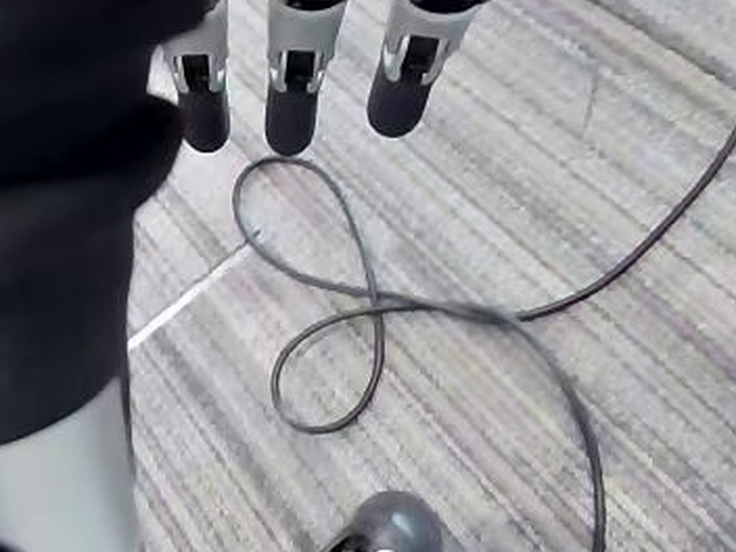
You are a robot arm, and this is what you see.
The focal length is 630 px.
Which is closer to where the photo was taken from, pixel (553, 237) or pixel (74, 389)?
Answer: pixel (74, 389)
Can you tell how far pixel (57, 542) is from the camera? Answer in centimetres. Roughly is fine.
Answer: 7
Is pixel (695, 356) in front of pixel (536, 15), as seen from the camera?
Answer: yep
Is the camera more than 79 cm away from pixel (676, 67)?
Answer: nope
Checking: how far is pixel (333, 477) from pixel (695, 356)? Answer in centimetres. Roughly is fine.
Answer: 25
